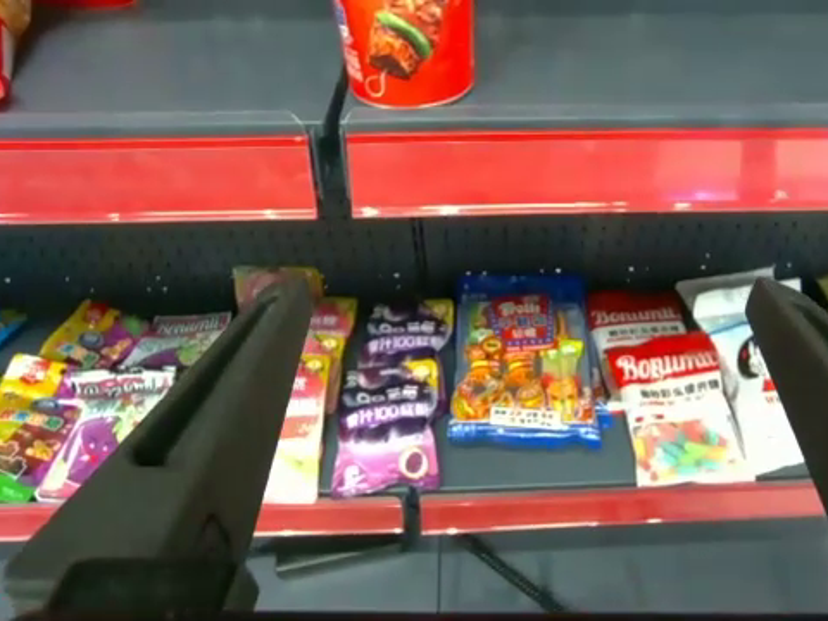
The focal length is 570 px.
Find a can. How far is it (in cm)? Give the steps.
Pixel: (409, 54)
Edges: (344, 54), (473, 54)
Apparent span = 473 − 344 = 129 px
Physical span ≈ 6.2 cm
Distance from the camera = focal length × physical span ÷ apparent span = 570 × 6.2 ÷ 129 = 27.4 cm
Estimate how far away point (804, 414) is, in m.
0.105
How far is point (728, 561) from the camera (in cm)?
91.3
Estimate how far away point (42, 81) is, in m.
0.301
